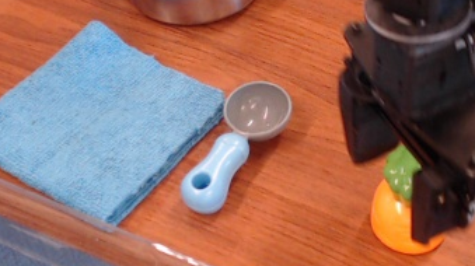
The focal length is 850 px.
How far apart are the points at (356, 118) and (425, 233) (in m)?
0.062
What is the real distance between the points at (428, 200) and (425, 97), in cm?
4.2
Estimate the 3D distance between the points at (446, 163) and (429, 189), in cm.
1.2
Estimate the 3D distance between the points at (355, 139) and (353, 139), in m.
0.001
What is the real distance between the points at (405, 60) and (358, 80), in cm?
6.1
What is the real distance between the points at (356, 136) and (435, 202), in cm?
6.9
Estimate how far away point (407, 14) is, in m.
0.308
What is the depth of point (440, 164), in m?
0.336
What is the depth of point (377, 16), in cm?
31.4
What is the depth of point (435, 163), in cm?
34.5
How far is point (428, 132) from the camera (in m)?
0.332
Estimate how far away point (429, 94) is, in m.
0.332
